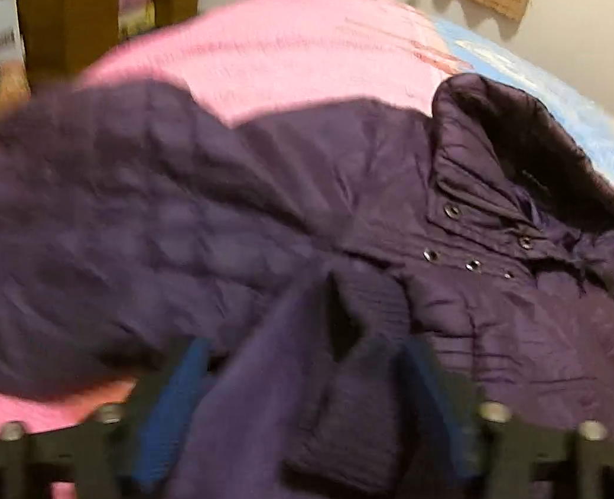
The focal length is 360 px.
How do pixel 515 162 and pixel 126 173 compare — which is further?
pixel 515 162

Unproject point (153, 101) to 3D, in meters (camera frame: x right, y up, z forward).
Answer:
(-0.068, 0.066, 0.143)

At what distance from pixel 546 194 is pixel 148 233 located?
1.005 ft

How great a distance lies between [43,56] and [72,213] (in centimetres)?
140.8

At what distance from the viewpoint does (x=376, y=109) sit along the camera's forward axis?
0.752ft

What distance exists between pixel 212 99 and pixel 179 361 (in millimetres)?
201

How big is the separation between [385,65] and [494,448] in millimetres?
418

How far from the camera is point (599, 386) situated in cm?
15.3

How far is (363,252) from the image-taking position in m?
0.159

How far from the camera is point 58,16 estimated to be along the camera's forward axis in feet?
2.746

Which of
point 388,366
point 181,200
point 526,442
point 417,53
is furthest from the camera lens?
point 417,53

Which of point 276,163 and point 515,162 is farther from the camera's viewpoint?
point 515,162

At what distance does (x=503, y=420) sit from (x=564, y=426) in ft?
0.383

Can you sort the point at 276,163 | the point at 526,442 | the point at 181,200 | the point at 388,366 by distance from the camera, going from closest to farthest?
1. the point at 526,442
2. the point at 388,366
3. the point at 181,200
4. the point at 276,163

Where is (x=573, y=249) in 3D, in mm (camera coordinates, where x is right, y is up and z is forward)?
(205, 0, 224)

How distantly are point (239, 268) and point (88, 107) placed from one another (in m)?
0.102

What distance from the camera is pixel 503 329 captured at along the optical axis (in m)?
0.155

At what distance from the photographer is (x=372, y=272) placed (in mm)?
153

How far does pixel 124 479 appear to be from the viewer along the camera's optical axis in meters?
0.055

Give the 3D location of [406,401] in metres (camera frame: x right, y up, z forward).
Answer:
(0.032, -0.049, 0.106)

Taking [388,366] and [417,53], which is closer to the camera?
[388,366]

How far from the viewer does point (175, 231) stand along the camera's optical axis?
132 mm

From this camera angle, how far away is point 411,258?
169mm
